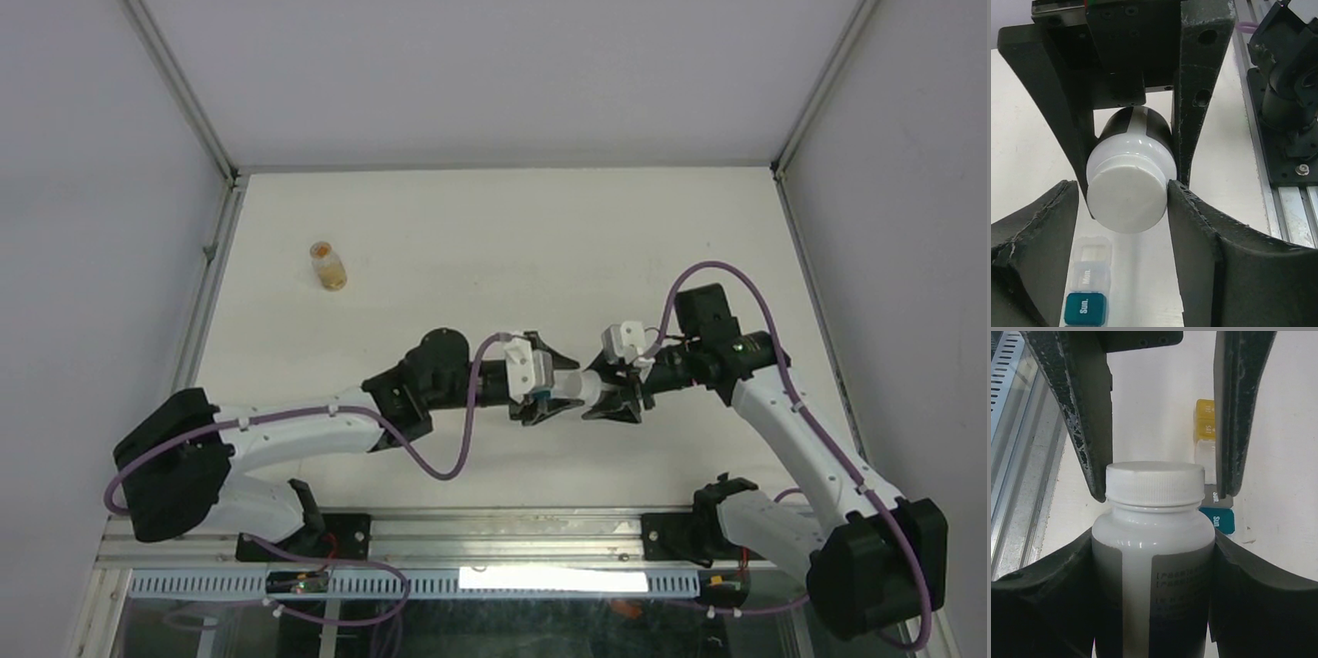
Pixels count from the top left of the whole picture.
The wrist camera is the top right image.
<question>Quick one: is the cap at <1126, 203> under 2 centimeters wide?</question>
<answer>nope</answer>
<question>For this image, determine the depth of the cap at <1126, 203>.</question>
<answer>14.3 centimeters</answer>
